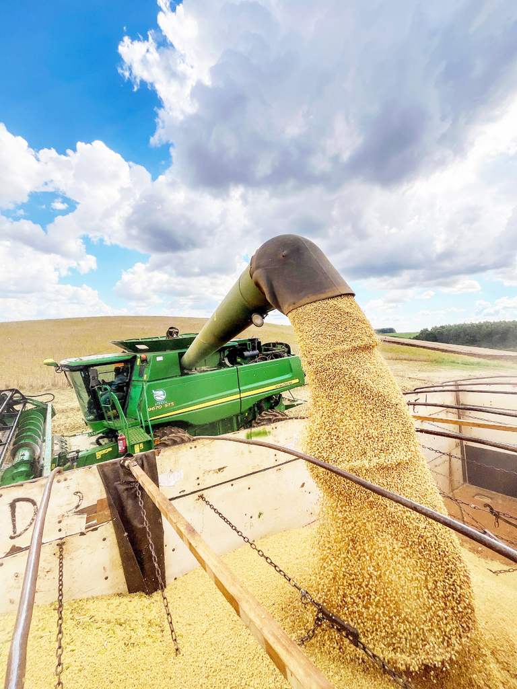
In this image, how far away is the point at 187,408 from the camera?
4426 millimetres

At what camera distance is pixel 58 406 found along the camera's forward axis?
9883 mm

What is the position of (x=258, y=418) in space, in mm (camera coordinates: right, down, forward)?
(6, 1385, 5527)

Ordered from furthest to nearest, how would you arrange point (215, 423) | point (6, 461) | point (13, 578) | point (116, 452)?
1. point (215, 423)
2. point (116, 452)
3. point (6, 461)
4. point (13, 578)

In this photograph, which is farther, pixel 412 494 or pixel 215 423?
pixel 215 423

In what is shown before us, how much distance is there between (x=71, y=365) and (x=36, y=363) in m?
13.7

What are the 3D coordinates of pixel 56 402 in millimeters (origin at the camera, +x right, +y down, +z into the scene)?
(-7092, 2041, 10312)

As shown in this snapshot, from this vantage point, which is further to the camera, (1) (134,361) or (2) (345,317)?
(1) (134,361)

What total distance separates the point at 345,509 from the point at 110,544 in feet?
6.58

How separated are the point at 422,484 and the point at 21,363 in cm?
1817

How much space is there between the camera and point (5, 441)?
374 centimetres

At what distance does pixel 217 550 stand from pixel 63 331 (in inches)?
1257

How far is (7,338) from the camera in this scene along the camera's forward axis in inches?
954

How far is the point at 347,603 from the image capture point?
203 cm

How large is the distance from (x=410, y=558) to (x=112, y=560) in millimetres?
2369

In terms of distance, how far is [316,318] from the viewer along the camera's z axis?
234 centimetres

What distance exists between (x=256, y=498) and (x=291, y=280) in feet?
8.14

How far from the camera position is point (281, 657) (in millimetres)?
907

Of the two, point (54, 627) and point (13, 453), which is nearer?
point (54, 627)

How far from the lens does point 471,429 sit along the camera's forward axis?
650cm

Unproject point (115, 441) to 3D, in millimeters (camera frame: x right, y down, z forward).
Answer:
(-2150, 1452, 4422)

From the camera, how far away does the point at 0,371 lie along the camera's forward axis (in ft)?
42.2

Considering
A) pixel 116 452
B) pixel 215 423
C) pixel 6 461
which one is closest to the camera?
pixel 6 461
